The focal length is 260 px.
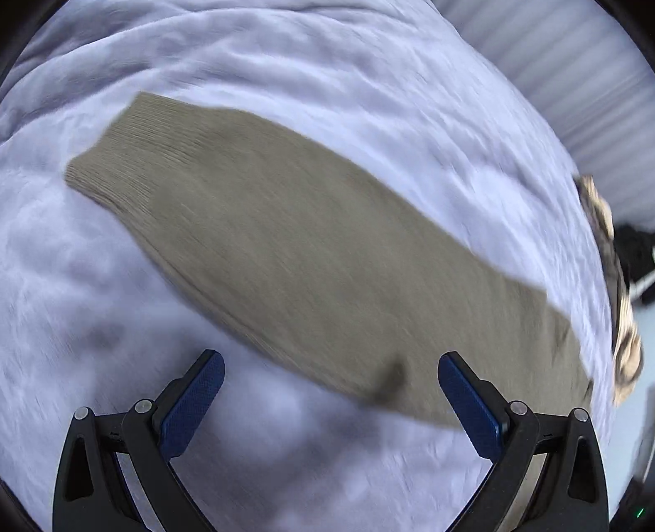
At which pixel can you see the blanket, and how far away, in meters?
(369, 78), 0.229 meters

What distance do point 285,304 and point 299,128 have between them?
0.401 ft

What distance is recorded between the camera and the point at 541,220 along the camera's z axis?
0.289m

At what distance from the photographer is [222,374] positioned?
0.336 ft

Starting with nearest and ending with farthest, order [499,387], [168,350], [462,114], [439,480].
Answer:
[168,350]
[439,480]
[499,387]
[462,114]

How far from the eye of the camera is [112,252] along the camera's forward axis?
0.095 m

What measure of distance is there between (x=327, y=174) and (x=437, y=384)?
15.6cm

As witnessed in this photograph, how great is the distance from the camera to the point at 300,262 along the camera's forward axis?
5.32 inches

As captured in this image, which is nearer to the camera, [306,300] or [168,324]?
[168,324]

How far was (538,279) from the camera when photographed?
0.237m

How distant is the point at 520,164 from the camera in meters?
0.307

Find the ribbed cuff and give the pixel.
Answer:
(119, 152)

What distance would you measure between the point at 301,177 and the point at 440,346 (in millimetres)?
141

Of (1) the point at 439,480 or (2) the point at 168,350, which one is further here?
(1) the point at 439,480

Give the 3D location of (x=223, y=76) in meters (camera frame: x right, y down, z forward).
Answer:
(-0.080, -0.148, 0.146)

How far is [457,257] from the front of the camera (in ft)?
0.623

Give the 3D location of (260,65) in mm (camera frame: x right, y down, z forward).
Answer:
(-56, -170, 162)

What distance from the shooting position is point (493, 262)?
0.208 meters

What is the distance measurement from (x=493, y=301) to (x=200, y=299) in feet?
0.735
